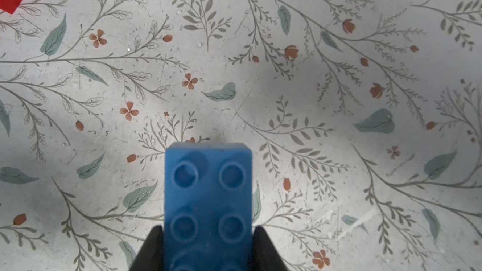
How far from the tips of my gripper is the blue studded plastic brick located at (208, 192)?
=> 1.1 inches.
